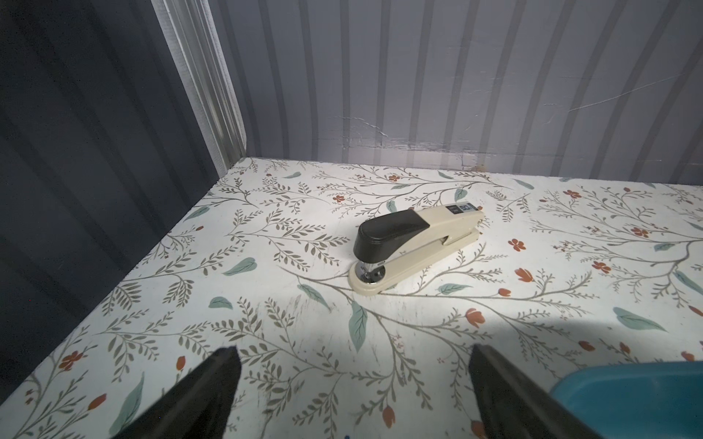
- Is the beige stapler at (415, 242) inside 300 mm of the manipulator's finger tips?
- yep
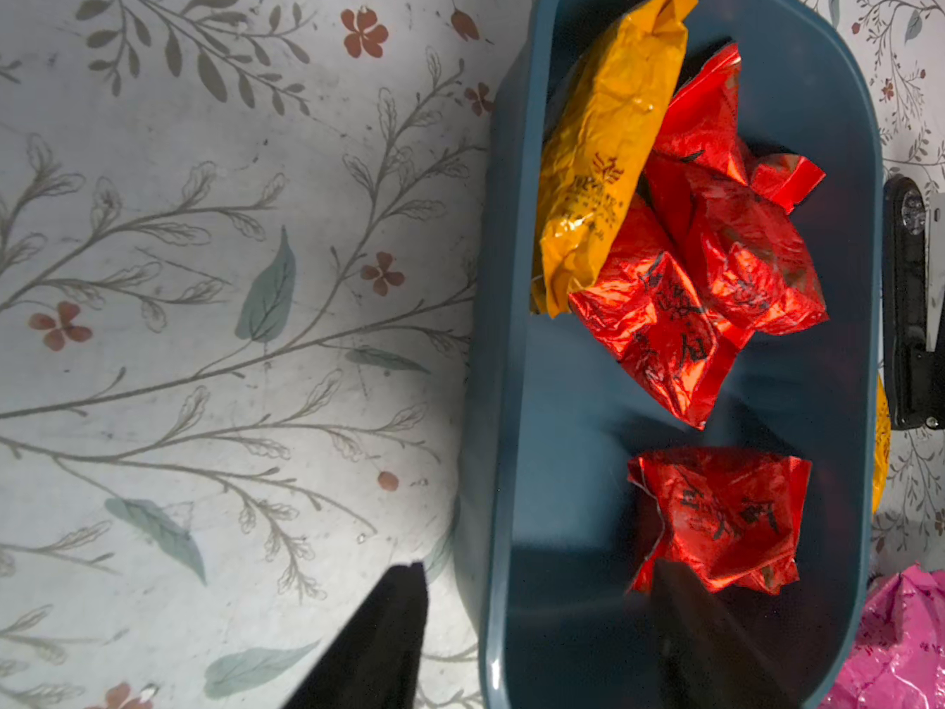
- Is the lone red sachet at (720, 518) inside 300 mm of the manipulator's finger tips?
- yep
